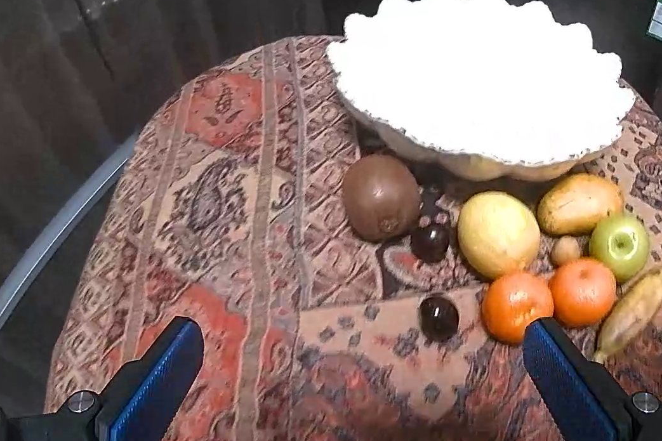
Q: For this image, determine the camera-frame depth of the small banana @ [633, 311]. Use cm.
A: around 21.1 cm
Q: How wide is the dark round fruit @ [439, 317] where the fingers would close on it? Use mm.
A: around 25 mm
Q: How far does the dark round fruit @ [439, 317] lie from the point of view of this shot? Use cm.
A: around 23.3 cm
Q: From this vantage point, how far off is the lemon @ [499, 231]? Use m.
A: around 0.234 m
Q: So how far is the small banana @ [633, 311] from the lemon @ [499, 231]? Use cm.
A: around 11.4 cm
